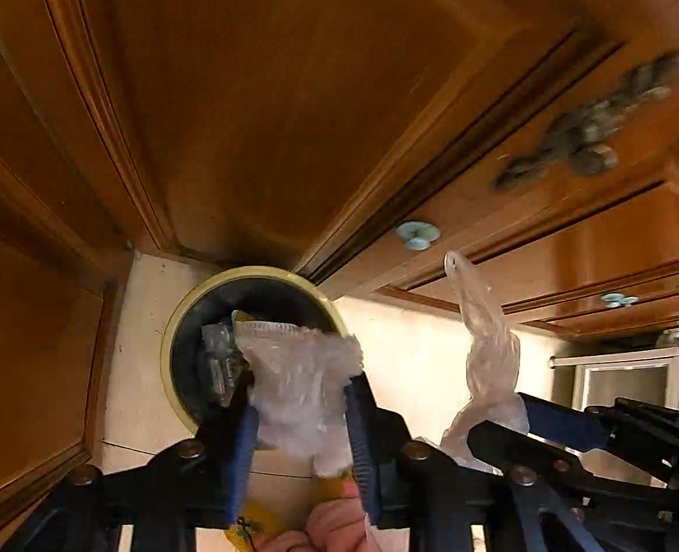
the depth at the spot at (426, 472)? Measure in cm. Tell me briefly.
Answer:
Roughly 7.1 cm from the viewpoint.
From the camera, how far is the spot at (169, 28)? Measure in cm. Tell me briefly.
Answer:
Estimated at 13.6 cm.
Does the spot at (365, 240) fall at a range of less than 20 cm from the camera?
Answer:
No
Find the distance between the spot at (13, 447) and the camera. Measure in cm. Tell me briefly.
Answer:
I'd say 19.6 cm.
